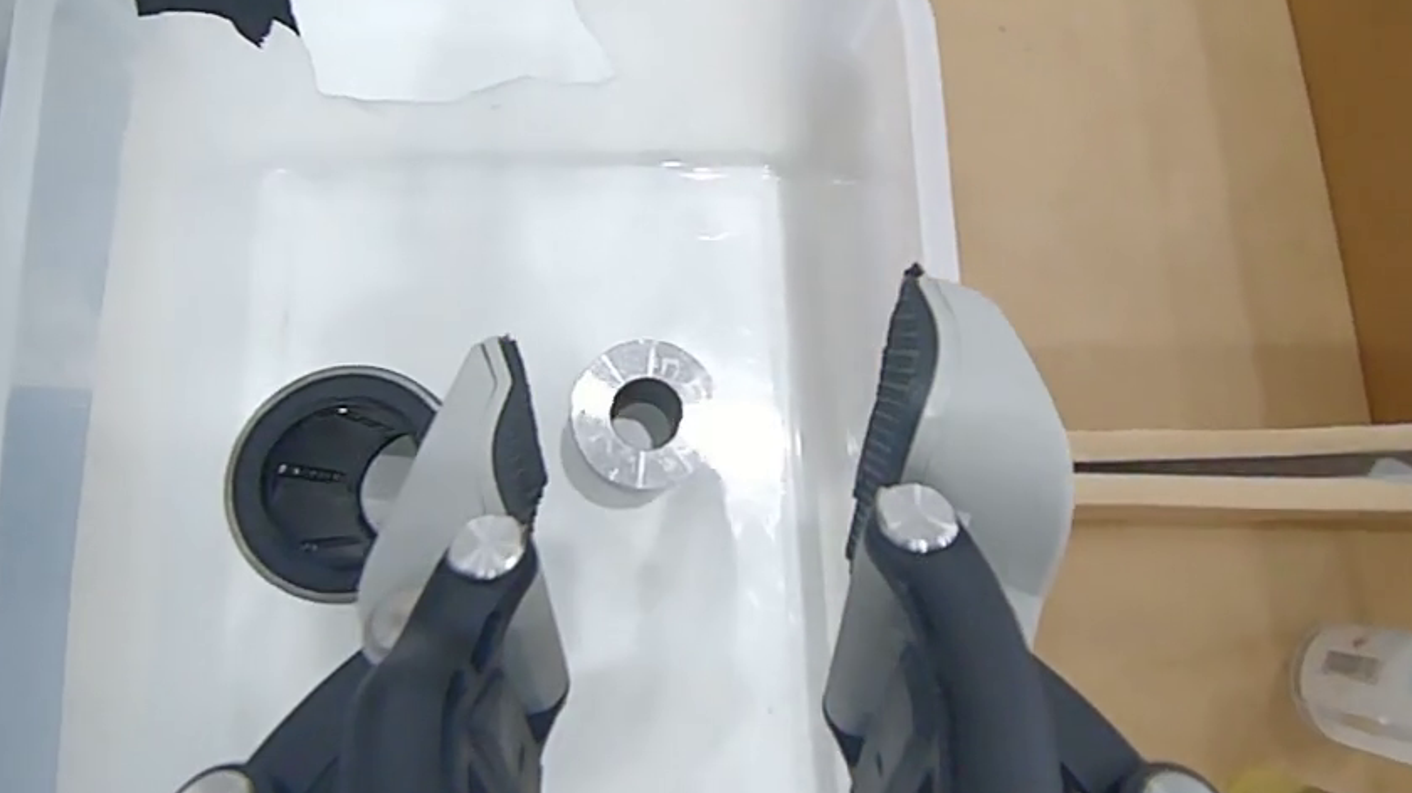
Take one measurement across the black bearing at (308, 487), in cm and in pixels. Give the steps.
Actual size ≈ 4.9 cm
Edges: (267, 580), (362, 367)
Size in pixels = √((362 - 267)² + (580 - 367)²) = 233 px
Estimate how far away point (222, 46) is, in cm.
19.8
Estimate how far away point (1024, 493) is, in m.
0.10
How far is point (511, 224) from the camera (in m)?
0.26
